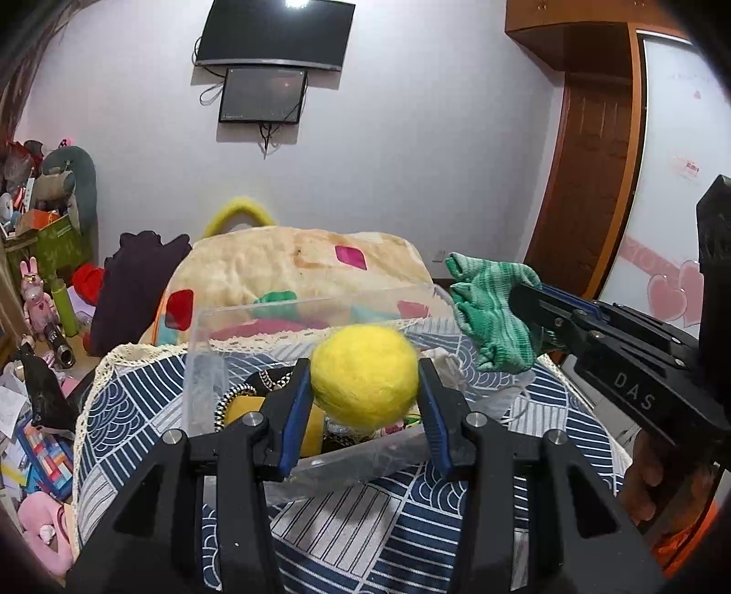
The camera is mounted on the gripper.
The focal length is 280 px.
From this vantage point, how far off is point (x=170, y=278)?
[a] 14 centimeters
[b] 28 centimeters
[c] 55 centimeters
[c] 55 centimeters
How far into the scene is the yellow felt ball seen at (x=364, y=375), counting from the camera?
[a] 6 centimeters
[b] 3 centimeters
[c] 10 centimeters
[c] 10 centimeters
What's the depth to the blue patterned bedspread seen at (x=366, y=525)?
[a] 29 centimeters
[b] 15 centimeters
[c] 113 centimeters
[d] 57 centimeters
[b] 15 centimeters
